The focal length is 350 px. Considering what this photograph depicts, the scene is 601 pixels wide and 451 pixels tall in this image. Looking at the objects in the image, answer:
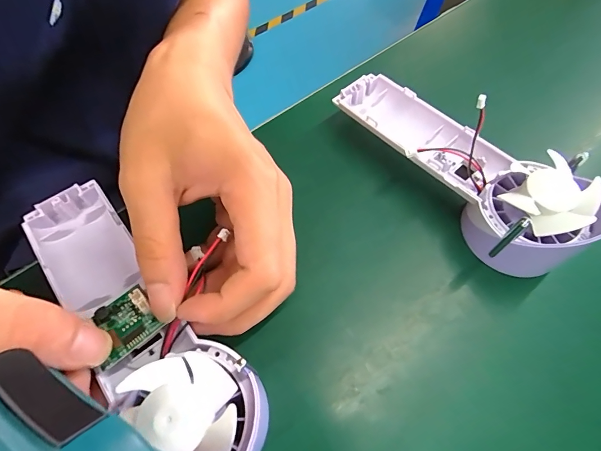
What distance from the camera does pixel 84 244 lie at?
205mm

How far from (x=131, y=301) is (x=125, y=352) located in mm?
24

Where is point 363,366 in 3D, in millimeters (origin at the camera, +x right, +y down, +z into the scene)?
(33, 75, 186)

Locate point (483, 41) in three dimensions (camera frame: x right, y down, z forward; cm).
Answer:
(46.2, -46.4, 87.2)

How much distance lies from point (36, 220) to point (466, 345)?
849 millimetres

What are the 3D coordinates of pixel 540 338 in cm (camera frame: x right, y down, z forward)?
(47.3, 22.4, 67.7)

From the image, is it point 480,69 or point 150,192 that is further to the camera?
point 480,69

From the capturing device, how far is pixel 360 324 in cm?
19.6

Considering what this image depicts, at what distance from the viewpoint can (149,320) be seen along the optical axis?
0.17 meters

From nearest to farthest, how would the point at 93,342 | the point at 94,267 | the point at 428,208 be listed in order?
the point at 93,342 < the point at 94,267 < the point at 428,208

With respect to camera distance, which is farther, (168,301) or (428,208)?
(428,208)

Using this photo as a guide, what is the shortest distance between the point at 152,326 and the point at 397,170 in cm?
18.1

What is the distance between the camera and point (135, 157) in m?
0.16

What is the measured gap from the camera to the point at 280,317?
20.1 centimetres

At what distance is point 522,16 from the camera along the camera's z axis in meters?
0.74

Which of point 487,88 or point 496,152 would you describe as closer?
point 496,152

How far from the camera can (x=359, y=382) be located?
0.18 m

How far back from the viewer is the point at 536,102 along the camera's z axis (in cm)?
73.7

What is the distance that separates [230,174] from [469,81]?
102.6 centimetres

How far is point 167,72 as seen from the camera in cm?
18.2

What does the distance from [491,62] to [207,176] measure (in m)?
0.96

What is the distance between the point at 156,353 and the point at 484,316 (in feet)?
2.55

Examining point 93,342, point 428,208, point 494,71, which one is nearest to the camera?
point 93,342
